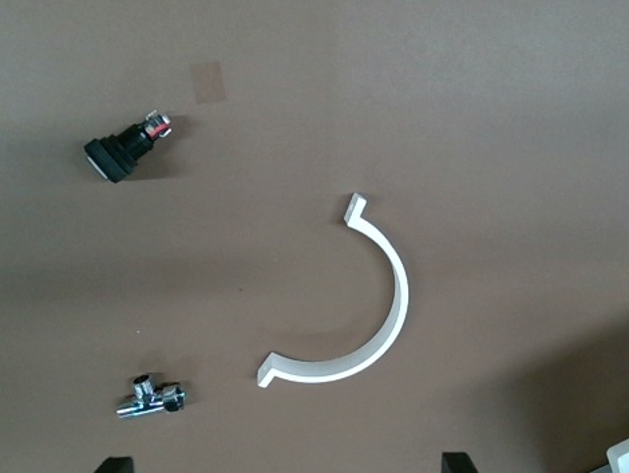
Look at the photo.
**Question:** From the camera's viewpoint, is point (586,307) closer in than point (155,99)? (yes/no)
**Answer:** No

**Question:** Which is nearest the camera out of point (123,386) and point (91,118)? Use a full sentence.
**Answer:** In the comparison between point (123,386) and point (91,118), the closer to the camera is point (91,118).

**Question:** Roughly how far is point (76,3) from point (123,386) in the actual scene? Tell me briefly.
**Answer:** Straight-line distance, point (76,3) to point (123,386): 32.2 centimeters.

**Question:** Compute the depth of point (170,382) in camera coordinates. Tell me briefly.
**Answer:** The image puts point (170,382) at a depth of 48.1 centimeters.

